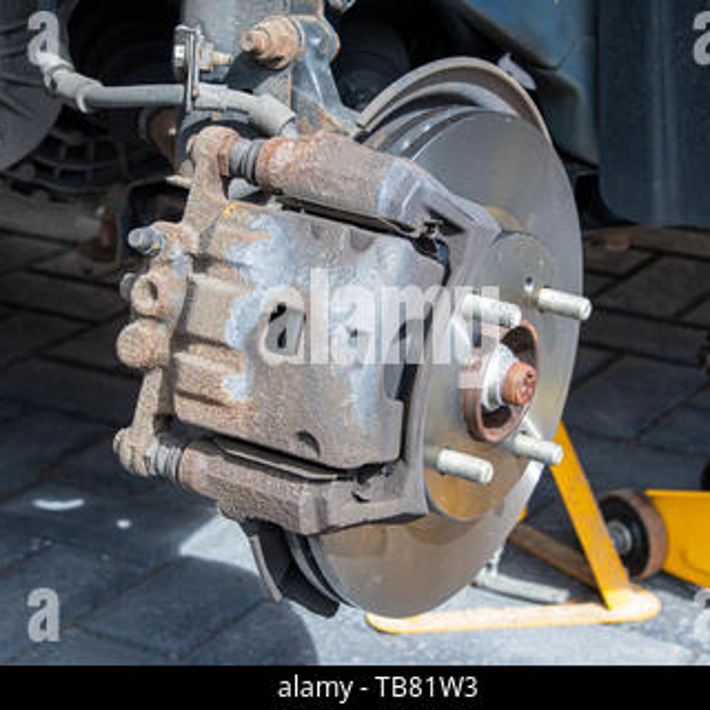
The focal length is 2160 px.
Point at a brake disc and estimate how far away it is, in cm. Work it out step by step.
Location: (440, 416)
Edge pixels: (413, 611), (520, 118)
Apparent size = √((520 - 413)² + (611 - 118)²) = 504 px
True size ≈ 25.9 cm
Depth = focal length × true size / apparent size = 2160 × 25.9 / 504 = 111.0 cm
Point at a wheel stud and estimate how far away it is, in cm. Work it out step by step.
Location: (462, 467)
Edge pixels: (429, 455), (493, 475)
Apparent size = √((493 - 429)² + (475 - 455)²) = 67 px
True size ≈ 3.3 cm
Depth = focal length × true size / apparent size = 2160 × 3.3 / 67 = 106.4 cm
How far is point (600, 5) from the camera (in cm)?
124.3
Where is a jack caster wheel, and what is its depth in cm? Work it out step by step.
Location: (635, 531)
Edge pixels: (617, 491), (653, 573)
Apparent size = √((653 - 617)² + (573 - 491)²) = 90 px
True size ≈ 6.1 cm
Depth = focal length × true size / apparent size = 2160 × 6.1 / 90 = 146.4 cm
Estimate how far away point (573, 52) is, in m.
1.245
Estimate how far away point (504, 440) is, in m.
1.105
